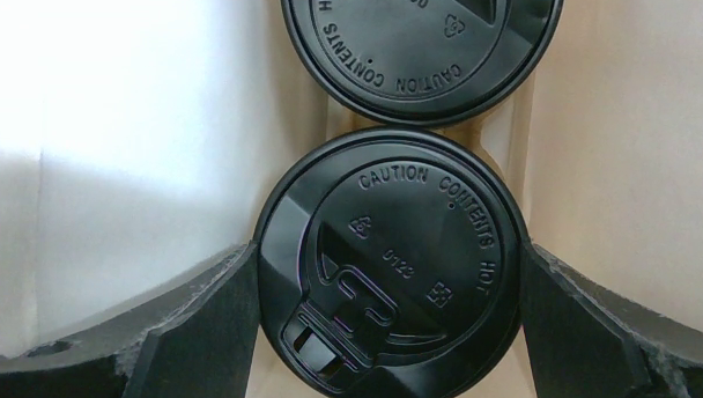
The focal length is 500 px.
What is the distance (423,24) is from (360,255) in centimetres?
6.2

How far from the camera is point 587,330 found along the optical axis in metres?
0.090

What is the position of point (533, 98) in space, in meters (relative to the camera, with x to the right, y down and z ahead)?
(0.068, -0.037, 0.180)

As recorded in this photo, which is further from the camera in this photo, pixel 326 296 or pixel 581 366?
pixel 326 296

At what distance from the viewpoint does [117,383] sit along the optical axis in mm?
72

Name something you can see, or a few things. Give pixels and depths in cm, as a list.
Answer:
- takeout coffee cup [406, 213]: 13.0 cm

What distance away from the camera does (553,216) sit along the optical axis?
0.176m

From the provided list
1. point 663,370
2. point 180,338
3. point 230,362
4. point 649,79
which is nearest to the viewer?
point 663,370

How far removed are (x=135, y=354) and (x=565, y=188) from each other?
0.475 feet

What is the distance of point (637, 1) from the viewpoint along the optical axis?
0.140m

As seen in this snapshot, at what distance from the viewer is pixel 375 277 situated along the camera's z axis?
0.133m

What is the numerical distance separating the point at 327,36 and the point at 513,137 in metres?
0.091

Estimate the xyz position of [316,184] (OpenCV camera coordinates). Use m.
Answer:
(-0.009, -0.004, 0.131)

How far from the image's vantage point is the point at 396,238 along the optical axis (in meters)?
0.131

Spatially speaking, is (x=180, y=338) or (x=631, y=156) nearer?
(x=180, y=338)

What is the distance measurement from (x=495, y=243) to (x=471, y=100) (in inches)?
1.50

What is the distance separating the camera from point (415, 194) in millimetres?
129

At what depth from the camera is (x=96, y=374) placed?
0.067 m
